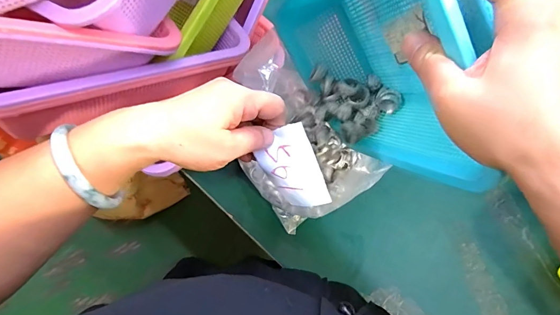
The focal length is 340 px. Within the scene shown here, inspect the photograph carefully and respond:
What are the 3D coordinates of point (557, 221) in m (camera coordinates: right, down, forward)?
(0.129, 0.030, 0.150)

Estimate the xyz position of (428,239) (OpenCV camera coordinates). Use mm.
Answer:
(246, 136, 543)

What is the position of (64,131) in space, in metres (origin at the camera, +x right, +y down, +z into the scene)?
(-0.147, -0.018, 0.238)

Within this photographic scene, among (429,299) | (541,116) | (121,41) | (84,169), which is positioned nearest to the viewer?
(541,116)

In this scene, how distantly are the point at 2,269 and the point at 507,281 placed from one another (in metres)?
0.610

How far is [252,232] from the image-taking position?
1.749 ft

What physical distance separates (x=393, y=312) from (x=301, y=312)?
1.253 ft

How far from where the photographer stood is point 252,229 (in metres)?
0.535

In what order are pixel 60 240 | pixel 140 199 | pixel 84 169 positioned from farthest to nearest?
pixel 140 199 → pixel 60 240 → pixel 84 169

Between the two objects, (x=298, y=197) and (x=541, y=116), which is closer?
(x=541, y=116)

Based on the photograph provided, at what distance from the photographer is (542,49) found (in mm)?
142

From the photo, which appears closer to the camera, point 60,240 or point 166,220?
point 60,240

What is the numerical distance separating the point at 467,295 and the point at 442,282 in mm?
40

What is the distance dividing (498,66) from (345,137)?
0.240 m

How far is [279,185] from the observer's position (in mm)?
300

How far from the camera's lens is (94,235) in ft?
3.941

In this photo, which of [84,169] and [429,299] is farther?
[429,299]

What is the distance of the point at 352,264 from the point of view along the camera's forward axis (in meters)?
0.522

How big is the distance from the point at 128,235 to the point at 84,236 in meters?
0.135

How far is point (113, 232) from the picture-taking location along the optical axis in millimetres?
1223

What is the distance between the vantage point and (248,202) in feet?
1.814

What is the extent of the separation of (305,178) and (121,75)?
0.211 metres

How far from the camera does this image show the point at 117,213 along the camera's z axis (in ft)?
3.665
